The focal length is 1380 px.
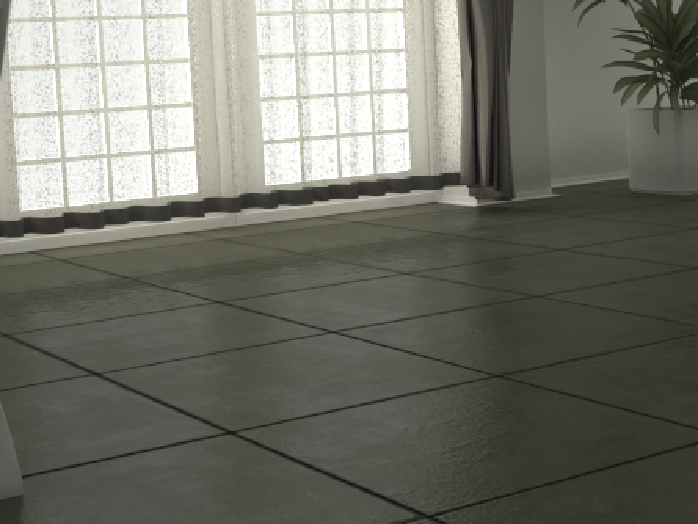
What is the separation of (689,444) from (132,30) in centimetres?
313

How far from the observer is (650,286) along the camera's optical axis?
3.63m

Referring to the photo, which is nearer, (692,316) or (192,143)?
(692,316)

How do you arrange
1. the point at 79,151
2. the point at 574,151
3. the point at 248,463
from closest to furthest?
the point at 248,463, the point at 79,151, the point at 574,151

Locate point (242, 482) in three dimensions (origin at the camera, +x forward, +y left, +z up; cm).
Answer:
(214, 16, -33)

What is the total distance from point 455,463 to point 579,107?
4.43m

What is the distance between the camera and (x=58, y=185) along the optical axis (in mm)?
4662

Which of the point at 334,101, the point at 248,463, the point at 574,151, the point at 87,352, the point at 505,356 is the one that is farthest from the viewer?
the point at 574,151

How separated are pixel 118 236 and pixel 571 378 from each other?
111 inches

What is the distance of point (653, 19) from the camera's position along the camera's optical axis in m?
5.67

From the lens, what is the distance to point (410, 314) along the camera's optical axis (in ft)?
11.2

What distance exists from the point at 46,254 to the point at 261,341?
192 centimetres

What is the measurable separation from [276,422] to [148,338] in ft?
2.96

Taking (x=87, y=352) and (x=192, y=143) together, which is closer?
(x=87, y=352)

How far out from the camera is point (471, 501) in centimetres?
199

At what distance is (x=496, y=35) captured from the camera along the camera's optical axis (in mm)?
5293

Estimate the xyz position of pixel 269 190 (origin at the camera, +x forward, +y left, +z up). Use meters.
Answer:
(5.10, 0.29, 0.26)

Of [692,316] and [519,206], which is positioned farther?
[519,206]

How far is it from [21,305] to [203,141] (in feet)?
4.42

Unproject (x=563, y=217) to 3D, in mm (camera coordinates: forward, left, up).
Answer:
(5185, -807, 168)

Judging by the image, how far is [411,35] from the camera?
5459 mm

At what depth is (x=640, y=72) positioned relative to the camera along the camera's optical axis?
6.57 meters

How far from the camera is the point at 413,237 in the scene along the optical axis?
15.9 ft
